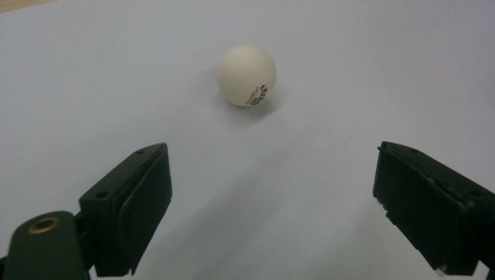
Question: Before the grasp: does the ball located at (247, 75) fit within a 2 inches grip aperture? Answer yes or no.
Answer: yes

